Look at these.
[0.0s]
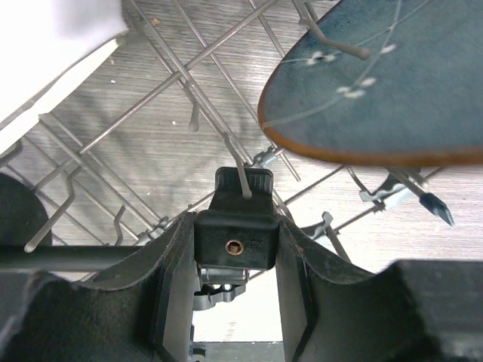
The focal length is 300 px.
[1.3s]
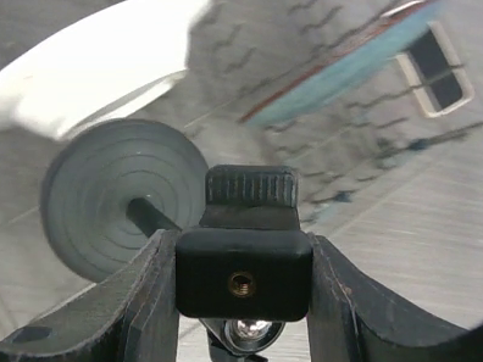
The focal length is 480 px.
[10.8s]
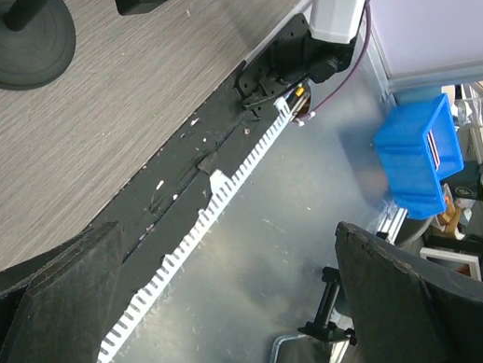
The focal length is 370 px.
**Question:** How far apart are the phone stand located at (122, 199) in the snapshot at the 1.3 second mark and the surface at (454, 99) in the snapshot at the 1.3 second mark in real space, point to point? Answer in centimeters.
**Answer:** 50.3

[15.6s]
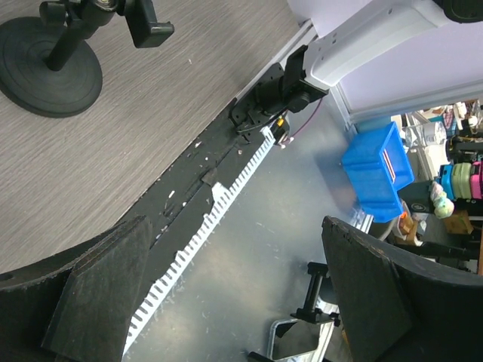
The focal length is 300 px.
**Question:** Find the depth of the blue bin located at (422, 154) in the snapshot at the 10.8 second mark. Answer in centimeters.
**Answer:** 72.4

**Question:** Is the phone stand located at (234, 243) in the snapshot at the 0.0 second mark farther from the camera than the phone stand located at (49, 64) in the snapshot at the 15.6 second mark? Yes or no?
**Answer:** no

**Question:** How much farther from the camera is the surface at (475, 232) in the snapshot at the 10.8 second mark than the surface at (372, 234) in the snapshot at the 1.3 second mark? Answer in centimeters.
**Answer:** 305.9

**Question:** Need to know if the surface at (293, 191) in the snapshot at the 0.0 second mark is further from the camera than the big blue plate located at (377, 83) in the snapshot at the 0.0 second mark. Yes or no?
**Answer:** yes

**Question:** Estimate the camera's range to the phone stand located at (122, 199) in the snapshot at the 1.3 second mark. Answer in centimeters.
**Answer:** 30.9

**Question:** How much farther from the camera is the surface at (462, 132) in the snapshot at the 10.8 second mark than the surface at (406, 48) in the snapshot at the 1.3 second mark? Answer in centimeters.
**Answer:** 64.8

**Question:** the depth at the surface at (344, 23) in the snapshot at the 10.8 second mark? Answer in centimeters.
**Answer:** 40.8

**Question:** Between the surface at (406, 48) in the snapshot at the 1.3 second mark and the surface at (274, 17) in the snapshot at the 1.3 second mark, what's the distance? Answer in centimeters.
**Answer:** 18.7

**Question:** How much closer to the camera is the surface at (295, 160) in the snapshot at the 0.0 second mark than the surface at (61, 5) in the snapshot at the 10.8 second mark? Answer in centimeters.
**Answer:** 6.8

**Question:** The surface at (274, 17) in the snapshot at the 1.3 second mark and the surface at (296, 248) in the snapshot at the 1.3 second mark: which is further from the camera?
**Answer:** surface at (274, 17) in the snapshot at the 1.3 second mark

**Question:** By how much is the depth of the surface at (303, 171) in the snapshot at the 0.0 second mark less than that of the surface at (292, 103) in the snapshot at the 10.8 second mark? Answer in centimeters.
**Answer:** 32.5

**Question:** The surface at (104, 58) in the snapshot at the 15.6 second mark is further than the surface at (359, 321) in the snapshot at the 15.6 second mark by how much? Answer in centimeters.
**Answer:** 28.3

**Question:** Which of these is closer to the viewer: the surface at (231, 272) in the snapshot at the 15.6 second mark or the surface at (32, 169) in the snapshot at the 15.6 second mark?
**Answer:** surface at (32, 169) in the snapshot at the 15.6 second mark

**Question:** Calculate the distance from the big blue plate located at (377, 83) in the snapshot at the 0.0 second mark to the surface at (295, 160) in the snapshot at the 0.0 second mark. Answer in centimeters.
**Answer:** 16.3

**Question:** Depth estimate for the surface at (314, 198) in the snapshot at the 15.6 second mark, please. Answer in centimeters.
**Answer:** 70.7

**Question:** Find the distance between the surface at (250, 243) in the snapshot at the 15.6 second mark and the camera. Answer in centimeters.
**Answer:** 55.3

